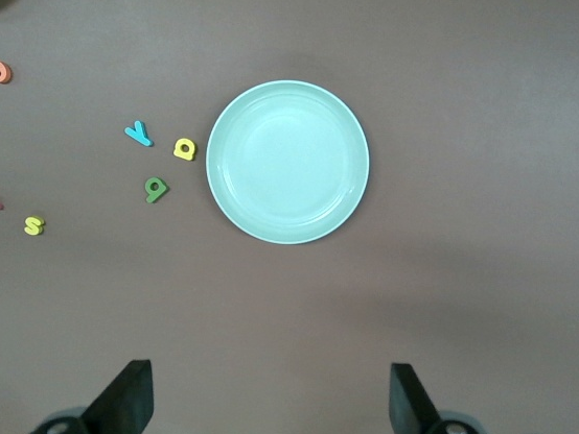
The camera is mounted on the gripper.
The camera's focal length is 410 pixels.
Looking at this photo, what's the depth of the spot at x=270, y=232?
Answer:
20.6 in
Camera-to-spot at x=188, y=14 range?
Answer:
19.2 in
Tell me the distance from the viewpoint to the spot at x=83, y=356.
Answer:
23.2 in
Find the distance between the spot at x=549, y=260 and the camera.
Answer:
20.8 in
If I drew a straight line from the spot at x=12, y=318 to the spot at x=462, y=101, how long would it be?
Answer:
26.8 in
Find the depth of the spot at x=342, y=228.
Answer:
21.0 in
